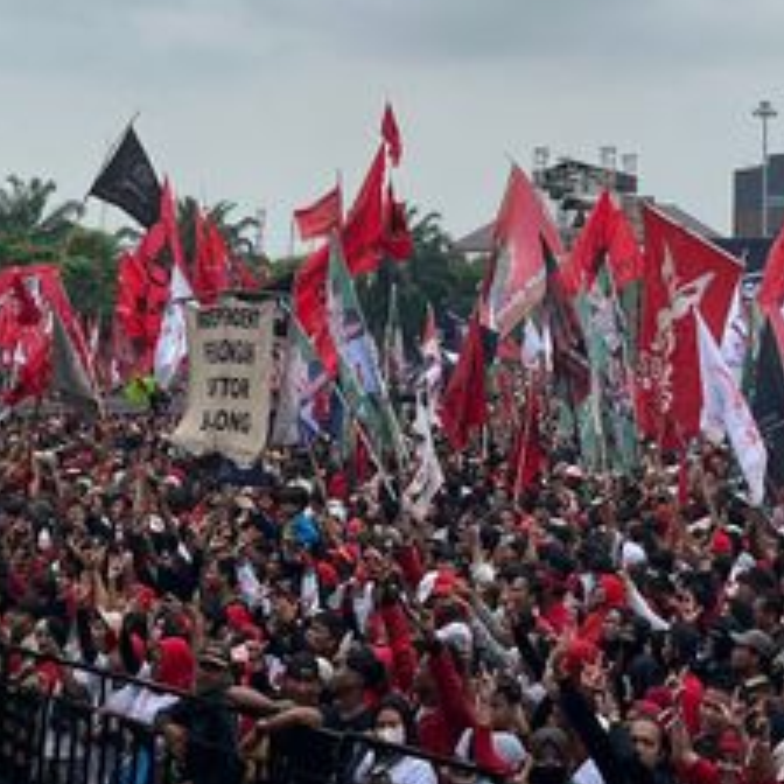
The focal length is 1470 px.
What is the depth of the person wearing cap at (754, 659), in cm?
817.2
